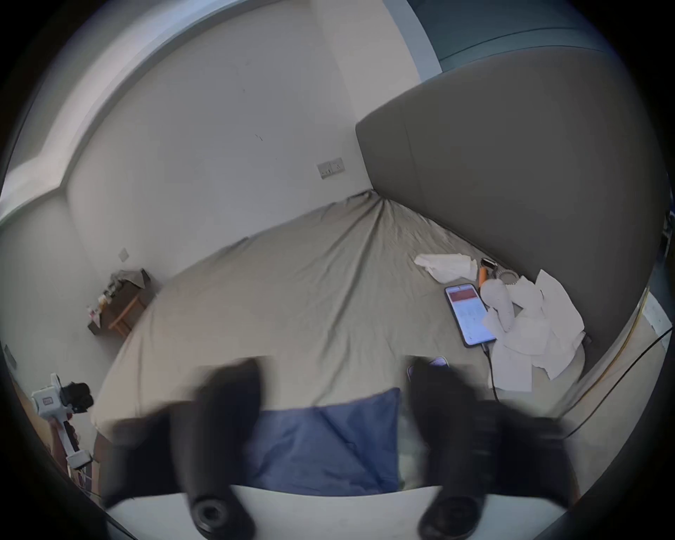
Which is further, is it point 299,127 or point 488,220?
point 299,127

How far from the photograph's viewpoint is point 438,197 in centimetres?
59.8

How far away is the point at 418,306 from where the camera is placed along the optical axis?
431 millimetres

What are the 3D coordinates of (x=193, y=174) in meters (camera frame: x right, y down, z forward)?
(-1.073, -0.716, 1.121)

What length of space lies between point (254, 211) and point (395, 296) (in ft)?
4.17

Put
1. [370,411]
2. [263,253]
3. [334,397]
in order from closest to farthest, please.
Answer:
[370,411]
[334,397]
[263,253]

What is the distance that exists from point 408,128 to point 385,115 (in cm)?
18.6

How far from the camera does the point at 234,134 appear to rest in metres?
1.05

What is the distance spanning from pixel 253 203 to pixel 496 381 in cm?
156.4

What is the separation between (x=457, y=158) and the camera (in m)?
0.42

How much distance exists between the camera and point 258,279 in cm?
80.0

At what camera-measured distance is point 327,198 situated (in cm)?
140.3

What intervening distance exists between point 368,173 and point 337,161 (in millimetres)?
233

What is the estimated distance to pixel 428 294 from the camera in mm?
448

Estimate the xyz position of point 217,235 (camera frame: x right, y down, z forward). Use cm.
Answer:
(-95.8, -28.2, 139.3)

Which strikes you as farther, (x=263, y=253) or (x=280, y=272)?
(x=263, y=253)

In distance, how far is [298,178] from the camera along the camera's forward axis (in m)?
1.29

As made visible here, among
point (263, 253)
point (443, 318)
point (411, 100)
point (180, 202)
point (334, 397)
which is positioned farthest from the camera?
point (180, 202)

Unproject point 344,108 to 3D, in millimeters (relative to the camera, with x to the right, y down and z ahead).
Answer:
(44, -1109, 1079)

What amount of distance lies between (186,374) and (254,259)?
673 millimetres

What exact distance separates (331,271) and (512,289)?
53.0cm

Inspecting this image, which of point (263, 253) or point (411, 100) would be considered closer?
point (411, 100)

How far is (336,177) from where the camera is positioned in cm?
133.1
